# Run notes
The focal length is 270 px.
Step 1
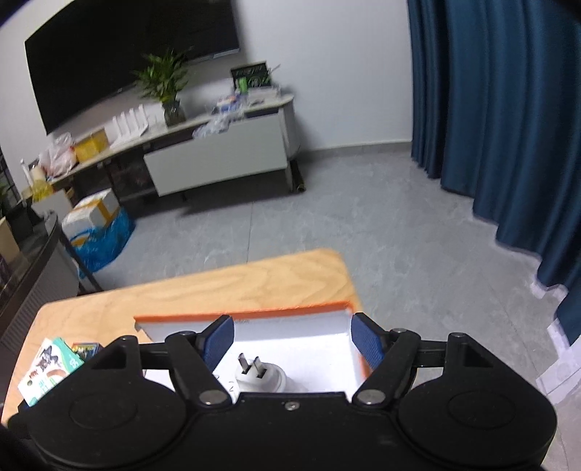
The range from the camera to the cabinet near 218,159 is 40.9 inches.
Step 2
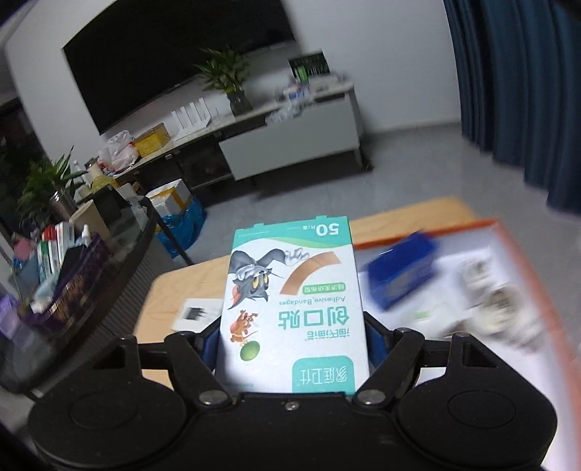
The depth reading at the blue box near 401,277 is 10.4 inches.
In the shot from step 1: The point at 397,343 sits 3.3 inches from the camera.
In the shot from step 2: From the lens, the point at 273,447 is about 1.6 inches away.
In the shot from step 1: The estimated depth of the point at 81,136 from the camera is 48.1 inches.
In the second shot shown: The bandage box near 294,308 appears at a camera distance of 4.4 inches.
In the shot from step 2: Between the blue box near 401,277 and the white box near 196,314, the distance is 10.4 inches.
